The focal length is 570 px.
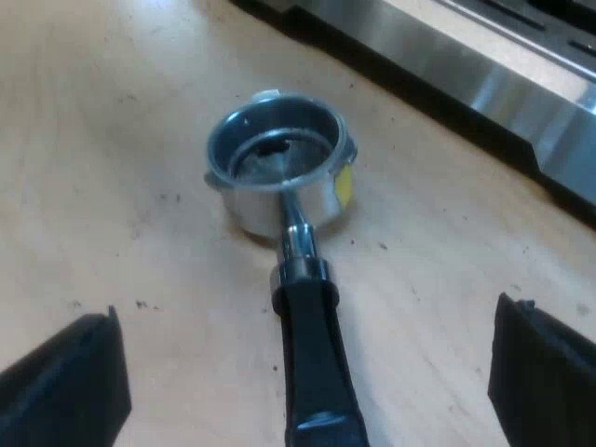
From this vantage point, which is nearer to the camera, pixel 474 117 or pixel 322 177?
pixel 322 177

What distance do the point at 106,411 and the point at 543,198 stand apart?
23.2cm

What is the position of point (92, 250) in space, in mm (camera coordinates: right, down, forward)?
(-93, 7, 250)

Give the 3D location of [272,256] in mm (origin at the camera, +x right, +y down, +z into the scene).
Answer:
(-15, 10, 248)

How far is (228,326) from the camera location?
0.228 meters

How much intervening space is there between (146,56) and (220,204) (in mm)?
122

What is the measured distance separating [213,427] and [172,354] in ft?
0.111

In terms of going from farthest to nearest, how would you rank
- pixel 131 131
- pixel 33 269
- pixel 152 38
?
pixel 152 38 → pixel 131 131 → pixel 33 269

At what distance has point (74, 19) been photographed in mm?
352

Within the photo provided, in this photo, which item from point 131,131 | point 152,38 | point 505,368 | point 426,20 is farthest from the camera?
point 152,38

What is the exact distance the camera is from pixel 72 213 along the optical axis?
262mm

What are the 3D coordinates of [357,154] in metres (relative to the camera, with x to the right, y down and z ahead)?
(0.026, -0.040, 0.286)

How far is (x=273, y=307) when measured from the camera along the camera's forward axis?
0.698ft

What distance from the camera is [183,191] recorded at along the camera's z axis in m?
0.270

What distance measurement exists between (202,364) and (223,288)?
0.034 m

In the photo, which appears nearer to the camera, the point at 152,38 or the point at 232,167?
the point at 232,167

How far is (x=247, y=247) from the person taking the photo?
0.825 feet

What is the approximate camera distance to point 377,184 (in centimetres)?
27.4

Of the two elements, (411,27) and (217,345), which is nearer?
(217,345)

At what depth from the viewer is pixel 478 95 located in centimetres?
26.6

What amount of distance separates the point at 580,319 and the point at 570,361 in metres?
0.169

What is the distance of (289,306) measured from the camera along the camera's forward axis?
7.91 inches

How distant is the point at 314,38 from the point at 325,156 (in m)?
0.124
